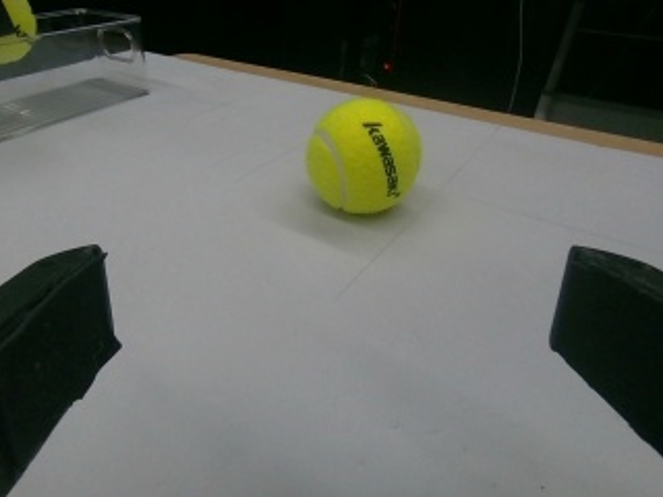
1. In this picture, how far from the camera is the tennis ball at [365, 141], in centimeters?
23.6
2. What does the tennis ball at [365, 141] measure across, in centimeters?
6.3
